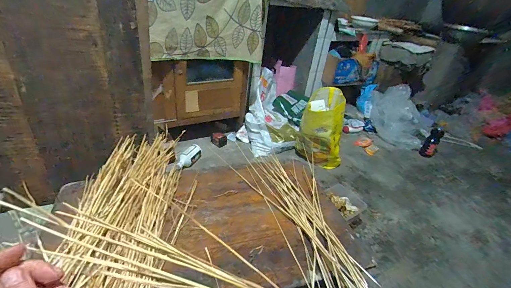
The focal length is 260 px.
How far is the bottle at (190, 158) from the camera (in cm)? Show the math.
Endpoints: (178, 166), (200, 148)
True size ≈ 14.8 cm
Size in the image = sqrt((200 - 178)^2 + (166 - 148)^2) = 28 px
Distance from the camera = focal length * true size / size in the image = 260 * 14.8 / 28 = 137.4 cm
